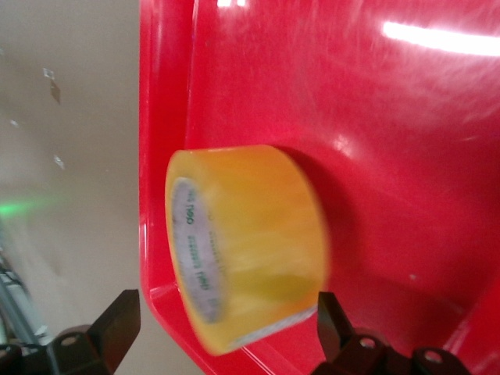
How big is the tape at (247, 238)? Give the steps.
True size ≈ 9.7 cm
Edges: (228, 148), (267, 335)
Apparent size = √((267 - 228)² + (335 - 148)²) = 191 px
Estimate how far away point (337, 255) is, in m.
0.18
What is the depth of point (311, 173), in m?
0.18
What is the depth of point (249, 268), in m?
0.13
